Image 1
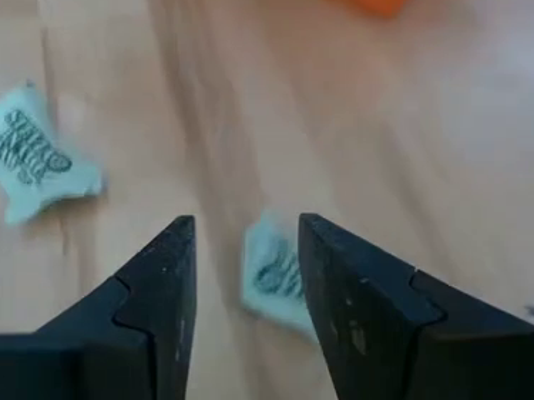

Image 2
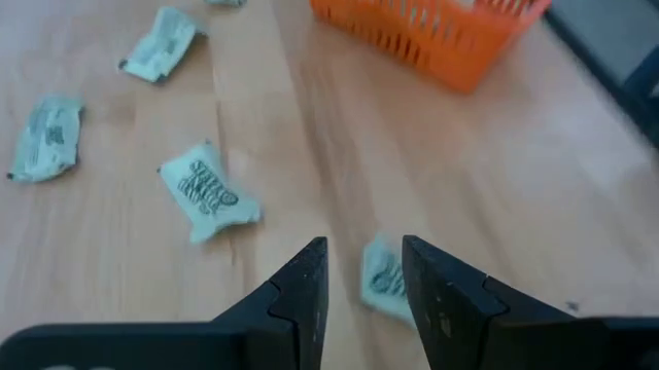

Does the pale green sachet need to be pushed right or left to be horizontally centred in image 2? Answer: right
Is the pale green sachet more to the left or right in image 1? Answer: left
